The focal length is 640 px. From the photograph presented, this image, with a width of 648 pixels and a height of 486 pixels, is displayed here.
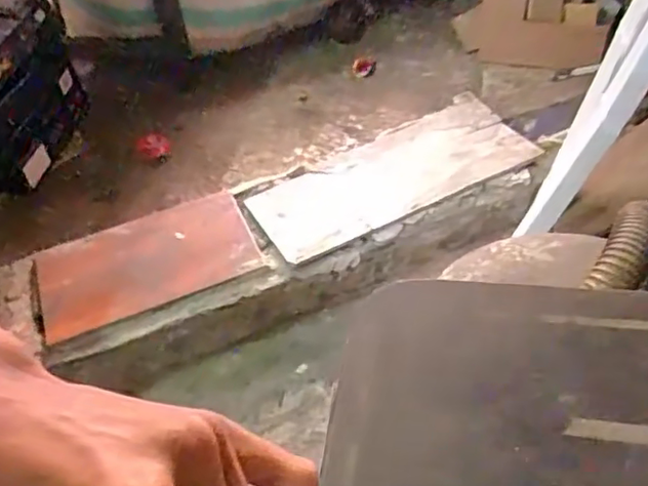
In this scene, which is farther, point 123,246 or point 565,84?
point 565,84

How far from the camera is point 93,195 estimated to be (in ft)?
5.385

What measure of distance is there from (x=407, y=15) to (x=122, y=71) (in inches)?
31.51

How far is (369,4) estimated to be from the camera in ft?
5.989

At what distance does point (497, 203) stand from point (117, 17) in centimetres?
115.5

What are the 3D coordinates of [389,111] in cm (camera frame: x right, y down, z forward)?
(16.4, -33.1, 161.5)

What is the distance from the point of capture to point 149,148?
1654mm

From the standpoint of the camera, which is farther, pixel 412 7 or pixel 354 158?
pixel 412 7

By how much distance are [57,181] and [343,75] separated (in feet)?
2.553

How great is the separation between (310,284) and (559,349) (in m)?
0.951

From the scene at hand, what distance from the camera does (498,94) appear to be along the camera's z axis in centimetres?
167.6

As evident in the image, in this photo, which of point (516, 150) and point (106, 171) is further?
point (106, 171)

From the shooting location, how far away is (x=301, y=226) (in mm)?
1272

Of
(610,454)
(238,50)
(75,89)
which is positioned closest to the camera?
(610,454)

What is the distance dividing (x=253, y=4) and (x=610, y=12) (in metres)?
0.933

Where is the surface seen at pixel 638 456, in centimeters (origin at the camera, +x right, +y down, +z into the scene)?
(12.0, 8.2, 24.4)

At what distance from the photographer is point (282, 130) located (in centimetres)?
167.5

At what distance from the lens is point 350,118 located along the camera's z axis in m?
1.654

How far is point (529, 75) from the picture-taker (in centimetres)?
167.6

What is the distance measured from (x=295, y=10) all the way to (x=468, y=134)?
722 mm

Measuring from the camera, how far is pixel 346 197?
130.4cm

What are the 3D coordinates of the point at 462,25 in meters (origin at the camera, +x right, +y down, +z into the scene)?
(0.400, -0.628, 1.847)

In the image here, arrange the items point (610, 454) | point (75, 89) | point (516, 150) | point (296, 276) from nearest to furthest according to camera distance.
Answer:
point (610, 454), point (296, 276), point (516, 150), point (75, 89)
